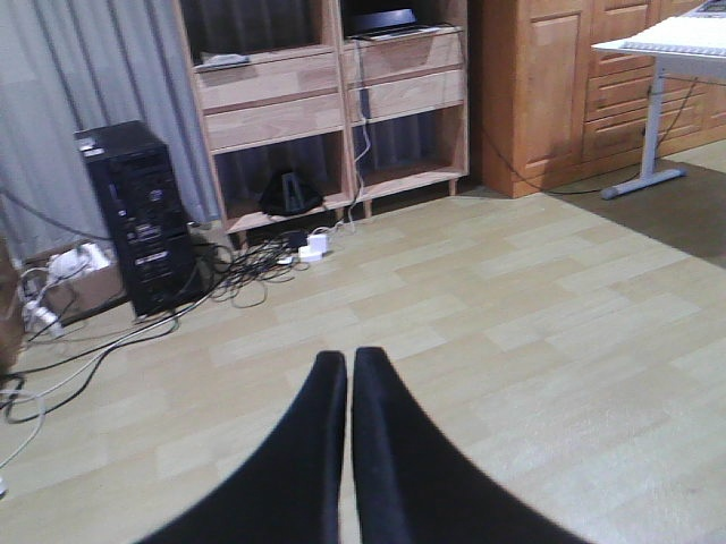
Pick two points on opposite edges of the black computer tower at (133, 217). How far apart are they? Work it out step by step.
Physical size ≈ 24.1 cm
Endpoints: (107, 226), (180, 202)
Size in pixels = √((180 − 107)² + (226 − 202)²) = 77 px
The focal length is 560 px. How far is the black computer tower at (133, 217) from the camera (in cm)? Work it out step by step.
Distance from the camera = focal length × physical size / size in pixels = 560 × 24.1 / 77 = 175.3 cm
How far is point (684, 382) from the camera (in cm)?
140.8
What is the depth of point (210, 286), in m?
2.13
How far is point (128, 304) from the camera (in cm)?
209.3
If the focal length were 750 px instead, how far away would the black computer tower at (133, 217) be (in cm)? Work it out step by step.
Distance from the camera = focal length × physical size / size in pixels = 750 × 24.1 / 77 = 234.7 cm
